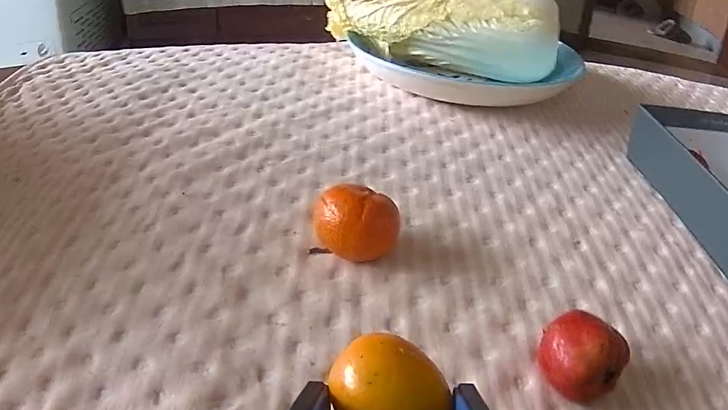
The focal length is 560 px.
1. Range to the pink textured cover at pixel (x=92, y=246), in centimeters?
Looking through the camera, the pink textured cover at pixel (x=92, y=246) is about 26.1 cm away.
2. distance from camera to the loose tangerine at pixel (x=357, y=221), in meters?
The loose tangerine at pixel (x=357, y=221) has a depth from the camera of 0.250 m.
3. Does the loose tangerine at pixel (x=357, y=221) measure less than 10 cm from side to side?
Yes.
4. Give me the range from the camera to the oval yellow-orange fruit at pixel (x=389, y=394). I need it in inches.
The camera sees the oval yellow-orange fruit at pixel (x=389, y=394) at a depth of 5.6 in.
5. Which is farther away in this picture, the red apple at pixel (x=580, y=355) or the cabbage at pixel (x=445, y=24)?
Of the red apple at pixel (x=580, y=355) and the cabbage at pixel (x=445, y=24), the more remote from the camera is the cabbage.
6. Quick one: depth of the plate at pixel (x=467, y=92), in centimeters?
The distance between the lens and the plate at pixel (x=467, y=92) is 39.0 cm.
